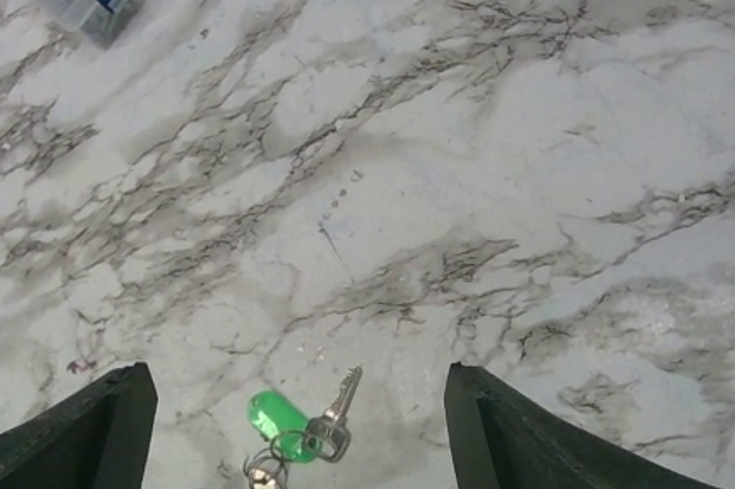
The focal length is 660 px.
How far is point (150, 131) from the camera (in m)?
0.46
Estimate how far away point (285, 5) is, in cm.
43.2
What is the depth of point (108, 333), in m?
0.43
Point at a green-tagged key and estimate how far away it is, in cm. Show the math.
Location: (273, 415)
Endpoints: (255, 395), (314, 457)
Size in the image = sqrt((314 - 255)^2 + (457 - 395)^2) = 86 px
Physical size: about 4.9 cm
Depth = focal length * physical size / size in the image = 660 * 4.9 / 86 = 37.6 cm
